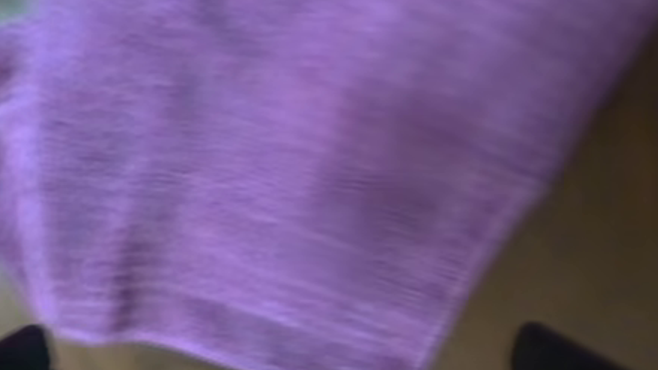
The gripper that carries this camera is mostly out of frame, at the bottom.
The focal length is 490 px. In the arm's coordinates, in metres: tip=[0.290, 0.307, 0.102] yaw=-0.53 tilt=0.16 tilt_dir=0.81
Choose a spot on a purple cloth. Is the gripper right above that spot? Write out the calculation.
Purple cloth: at (293, 178)
Going straight down, the gripper lands at: (264, 195)
Gap right in the picture ~ 0.011 m
Gap up in the picture ~ 0.007 m
Picture right, in the arm's axes = (cos(yaw), sin(yaw)) = (cos(-0.53), sin(-0.53)) = (0.863, -0.506)
Picture up, in the arm's axes = (-sin(yaw), cos(yaw)) = (0.506, 0.863)
Move = gap right * picture right + gap up * picture up = 0.011 * (0.863, -0.506) + 0.007 * (0.506, 0.863) = (0.013, 0.000) m
Goal = tip + move = (0.290, 0.307) + (0.013, 0.000) = (0.303, 0.307) m
Distance to move = sqrt(0.013**2 + 0.000**2) = 0.013 m
Lined up (within 0.02 m)? 0.013 < 0.02, so yes
